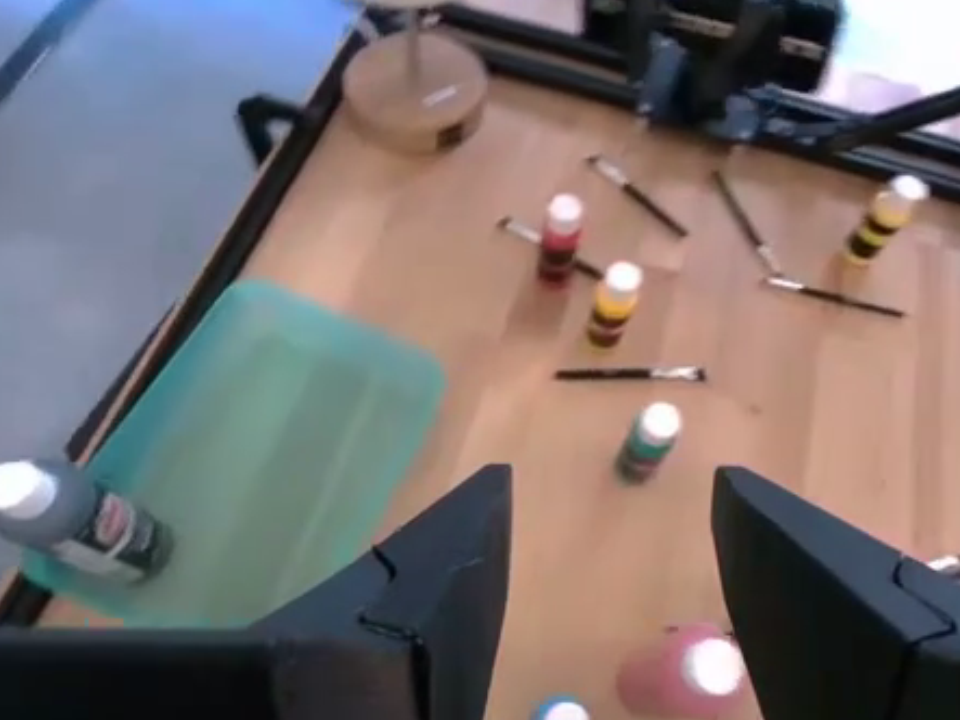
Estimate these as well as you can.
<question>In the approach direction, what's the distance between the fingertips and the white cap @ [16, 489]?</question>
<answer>Roughly 9.1 inches.</answer>
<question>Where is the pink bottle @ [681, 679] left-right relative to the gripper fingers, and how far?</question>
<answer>Best guess: 2.4 inches to the right.</answer>
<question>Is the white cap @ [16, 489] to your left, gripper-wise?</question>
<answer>Yes.</answer>
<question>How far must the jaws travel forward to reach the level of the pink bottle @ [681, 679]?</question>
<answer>Roughly 7.9 inches.</answer>
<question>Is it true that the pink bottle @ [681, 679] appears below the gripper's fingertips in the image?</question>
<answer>Yes.</answer>
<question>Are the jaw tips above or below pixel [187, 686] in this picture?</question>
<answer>In the picture, the jaw tips are above pixel [187, 686].</answer>
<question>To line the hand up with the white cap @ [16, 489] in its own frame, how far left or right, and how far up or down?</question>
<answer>Move the gripper 11.6 inches to the left and 5.1 inches down.</answer>
